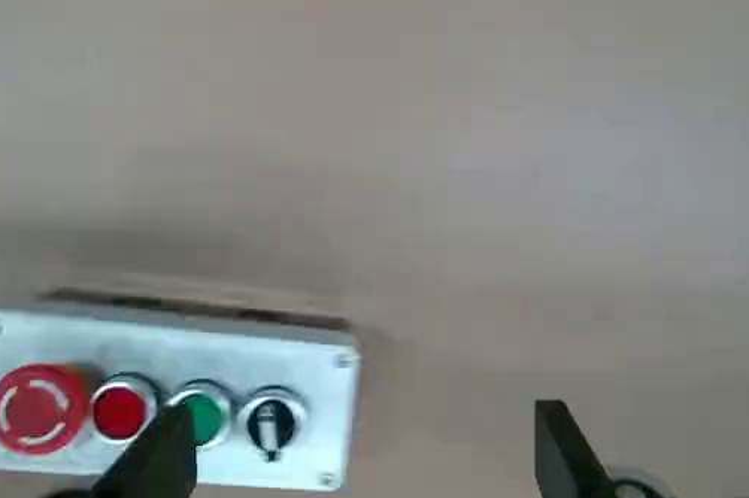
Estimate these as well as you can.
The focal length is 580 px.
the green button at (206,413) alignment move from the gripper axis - 0.079 m to the left; 0.050 m down
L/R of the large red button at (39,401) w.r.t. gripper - Left
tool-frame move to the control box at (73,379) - 0.134 m to the left; 0.032 m down; 0.090 m forward
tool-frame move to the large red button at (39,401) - 0.145 m to the left; 0.039 m down; 0.082 m forward
